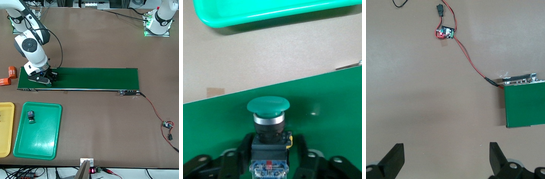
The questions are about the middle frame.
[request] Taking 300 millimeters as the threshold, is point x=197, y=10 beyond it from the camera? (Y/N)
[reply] N
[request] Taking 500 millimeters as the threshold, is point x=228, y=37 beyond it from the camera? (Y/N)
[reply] N
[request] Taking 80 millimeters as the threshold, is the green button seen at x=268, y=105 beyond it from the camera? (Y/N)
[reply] Y
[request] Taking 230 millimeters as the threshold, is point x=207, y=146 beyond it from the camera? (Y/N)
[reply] N
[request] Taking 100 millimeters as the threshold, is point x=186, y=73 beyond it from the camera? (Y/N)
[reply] Y
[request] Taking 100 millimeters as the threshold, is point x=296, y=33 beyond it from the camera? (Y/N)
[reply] Y
